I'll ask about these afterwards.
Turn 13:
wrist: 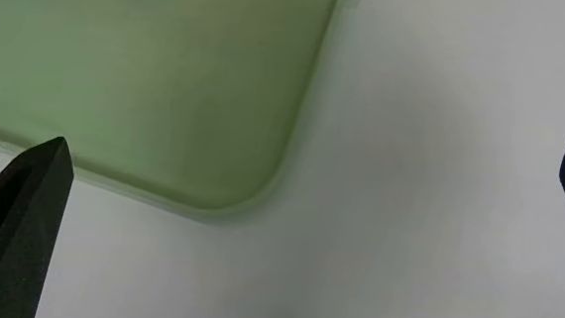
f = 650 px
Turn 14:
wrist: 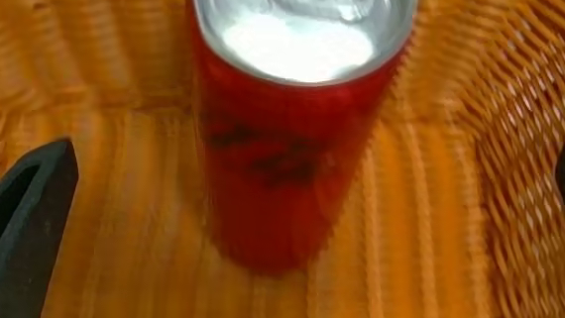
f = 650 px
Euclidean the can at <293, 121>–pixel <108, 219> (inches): 5.4
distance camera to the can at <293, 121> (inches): 7.1
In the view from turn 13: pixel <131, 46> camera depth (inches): 11.8
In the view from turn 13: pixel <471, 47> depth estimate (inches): 10.8
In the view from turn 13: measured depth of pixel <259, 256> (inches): 10.8
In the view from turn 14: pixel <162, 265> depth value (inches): 10.9
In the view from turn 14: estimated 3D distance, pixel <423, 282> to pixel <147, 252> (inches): 4.8
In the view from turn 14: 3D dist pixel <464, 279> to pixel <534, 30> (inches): 4.3
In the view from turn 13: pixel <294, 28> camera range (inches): 11.3
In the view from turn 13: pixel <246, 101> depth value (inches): 11.2
